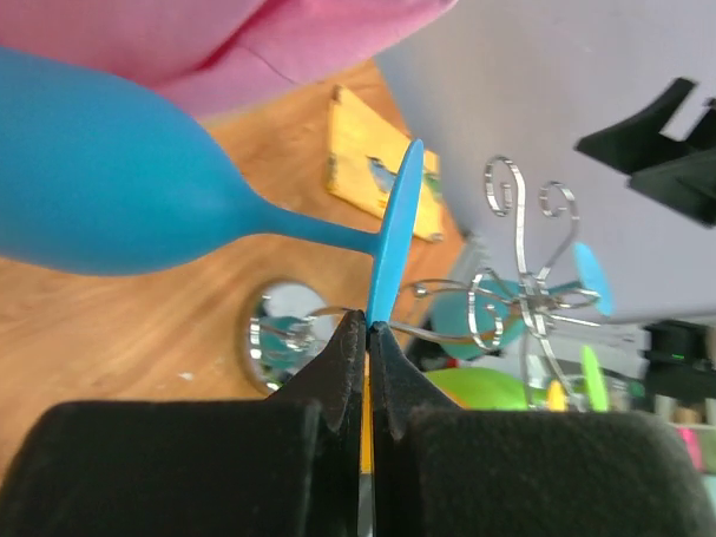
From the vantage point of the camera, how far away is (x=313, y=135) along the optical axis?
690 mm

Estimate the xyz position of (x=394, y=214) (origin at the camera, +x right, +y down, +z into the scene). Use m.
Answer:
(0.012, -0.017, 0.146)

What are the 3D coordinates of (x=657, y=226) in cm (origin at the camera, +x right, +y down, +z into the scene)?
(54.3, -7.7, 81.4)

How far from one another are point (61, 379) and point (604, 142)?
54.2cm

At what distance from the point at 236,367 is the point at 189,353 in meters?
0.060

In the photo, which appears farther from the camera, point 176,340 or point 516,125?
point 516,125

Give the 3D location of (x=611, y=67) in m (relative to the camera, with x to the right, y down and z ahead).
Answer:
(0.402, -0.318, 0.714)

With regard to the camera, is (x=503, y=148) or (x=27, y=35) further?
(x=503, y=148)

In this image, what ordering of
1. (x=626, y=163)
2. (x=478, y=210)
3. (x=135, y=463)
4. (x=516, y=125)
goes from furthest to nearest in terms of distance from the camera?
(x=478, y=210)
(x=516, y=125)
(x=626, y=163)
(x=135, y=463)

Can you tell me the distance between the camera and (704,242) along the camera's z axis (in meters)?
0.789

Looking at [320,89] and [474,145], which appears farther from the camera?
[474,145]

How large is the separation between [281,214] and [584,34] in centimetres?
75.0

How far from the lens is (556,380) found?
0.374 m

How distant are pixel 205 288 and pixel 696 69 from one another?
755mm

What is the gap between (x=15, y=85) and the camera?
14.5cm

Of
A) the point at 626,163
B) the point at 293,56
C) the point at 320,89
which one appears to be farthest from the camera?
the point at 320,89

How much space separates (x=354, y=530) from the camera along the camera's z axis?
0.082 meters

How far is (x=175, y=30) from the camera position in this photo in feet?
0.733

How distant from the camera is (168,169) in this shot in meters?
0.150

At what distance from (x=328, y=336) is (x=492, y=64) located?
56.0 cm

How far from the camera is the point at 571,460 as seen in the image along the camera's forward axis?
32 mm

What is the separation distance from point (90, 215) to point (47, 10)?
6.77 inches

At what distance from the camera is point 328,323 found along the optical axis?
61.9 centimetres
